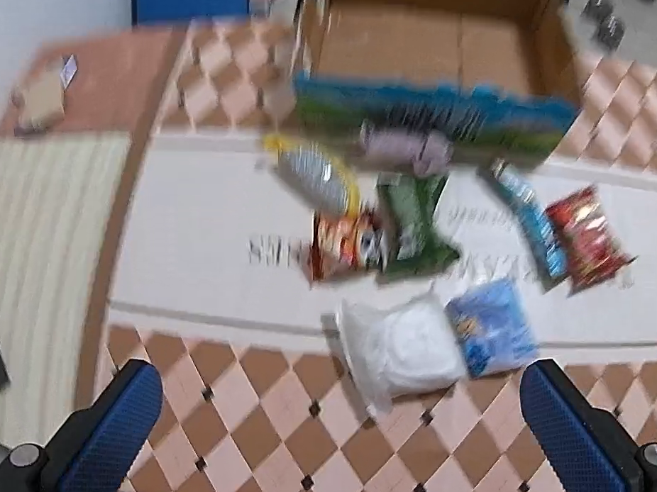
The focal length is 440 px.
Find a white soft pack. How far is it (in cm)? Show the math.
Location: (401, 349)
Endpoints: (346, 364), (449, 323)
Apparent size = sqrt((449 - 346)^2 + (364 - 323)^2) = 111 px
Actual size ≈ 11.0 cm
Distance = focal length * actual size / apparent size = 440 * 11.0 / 111 = 43.6 cm
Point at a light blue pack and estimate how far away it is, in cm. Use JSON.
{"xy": [494, 327], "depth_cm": 43.6}
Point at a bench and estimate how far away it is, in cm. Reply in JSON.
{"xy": [267, 469], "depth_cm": 42.1}
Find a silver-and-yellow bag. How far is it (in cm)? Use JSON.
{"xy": [313, 171], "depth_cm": 49.9}
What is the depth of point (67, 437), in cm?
7.6
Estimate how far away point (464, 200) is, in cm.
51.9
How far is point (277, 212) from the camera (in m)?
0.521
